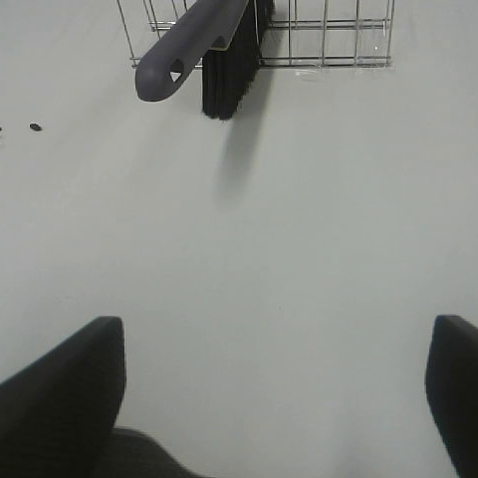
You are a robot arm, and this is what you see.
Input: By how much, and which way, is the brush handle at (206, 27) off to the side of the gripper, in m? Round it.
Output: 0.05m to the left, roughly.
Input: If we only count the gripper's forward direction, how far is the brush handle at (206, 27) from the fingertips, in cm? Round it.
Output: 34cm or so.
